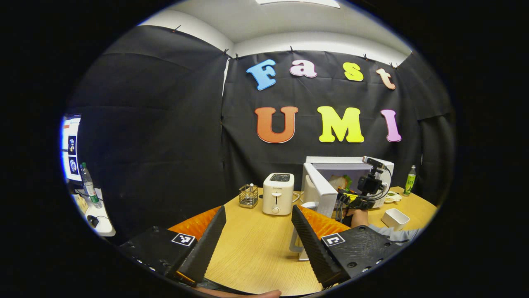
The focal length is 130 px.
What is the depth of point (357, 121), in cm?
78.7
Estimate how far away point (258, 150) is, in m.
0.975
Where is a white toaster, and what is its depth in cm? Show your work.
Pixel: (278, 184)
Opposite edges: (263, 194), (293, 194)
Size in pixels = 293 - 263 = 30 px
Real size: about 11.5 cm
Depth = focal length * real size / size in pixels = 130 * 11.5 / 30 = 49.8 cm
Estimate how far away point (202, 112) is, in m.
0.865
